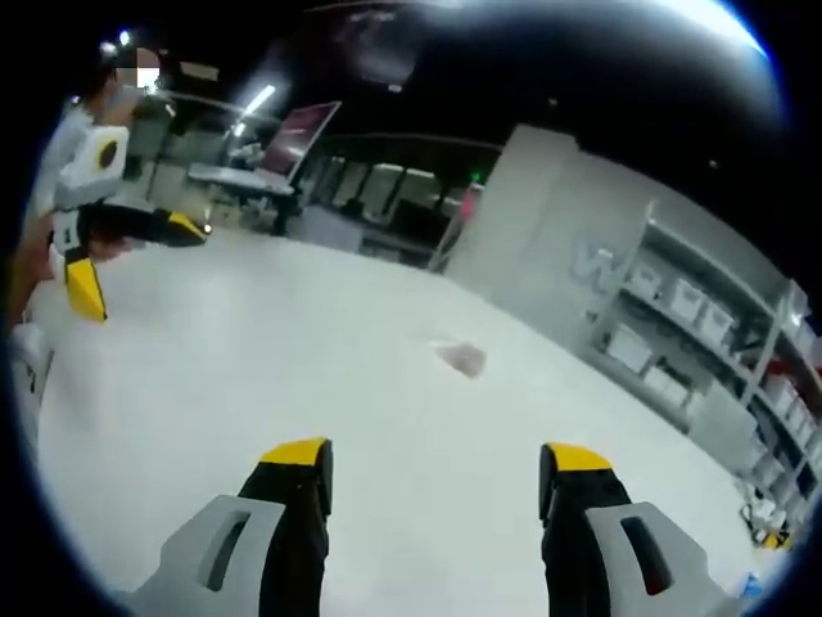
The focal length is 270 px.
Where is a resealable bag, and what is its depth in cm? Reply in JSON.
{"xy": [460, 359], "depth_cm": 41.6}
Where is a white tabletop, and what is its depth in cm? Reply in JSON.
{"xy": [257, 373], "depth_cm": 19.8}
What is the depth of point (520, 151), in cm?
243.9
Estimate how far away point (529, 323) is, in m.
2.708
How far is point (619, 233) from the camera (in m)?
2.158
